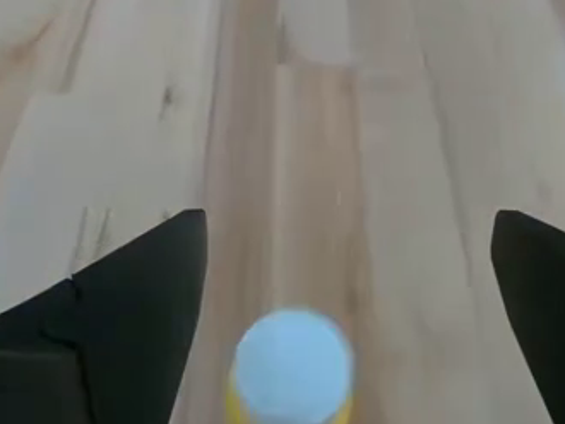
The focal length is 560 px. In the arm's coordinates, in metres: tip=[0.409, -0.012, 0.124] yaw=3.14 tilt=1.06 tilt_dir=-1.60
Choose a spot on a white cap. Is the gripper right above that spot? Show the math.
White cap: at (293, 361)
Going straight down, the gripper lands at: (325, 411)
Error right in the picture: about -0.013 m
Error up in the picture: about -0.014 m (as if seen from straight overhead; perspective puts the point's pixel above the landing spot)
Picture right, in the arm's axes = (cos(yaw), sin(yaw)) = (cos(3.14), sin(3.14)) = (-1.000, 0.002)
Picture up, in the arm's axes = (-sin(yaw), cos(yaw)) = (-0.002, -1.000)
Move = error right * picture right + error up * picture up = -0.013 * (-1.000, 0.002) + (-0.014) * (-0.002, -1.000) = (0.013, 0.014) m
Goal = tip + move = (0.409, -0.012) + (0.013, 0.014) = (0.422, 0.002) m
Distance to move = sqrt(0.013^2 + 0.014^2) = 0.019 m
Lined up (within 0.02 m)? 0.019 < 0.02, so yes
